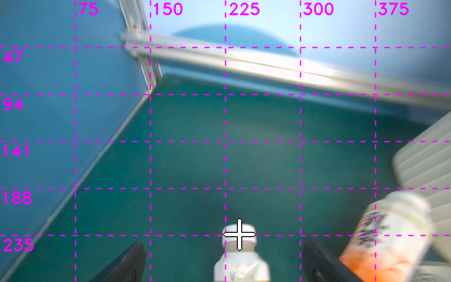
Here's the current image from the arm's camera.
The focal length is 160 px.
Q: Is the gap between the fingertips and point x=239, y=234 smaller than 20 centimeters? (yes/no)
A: yes
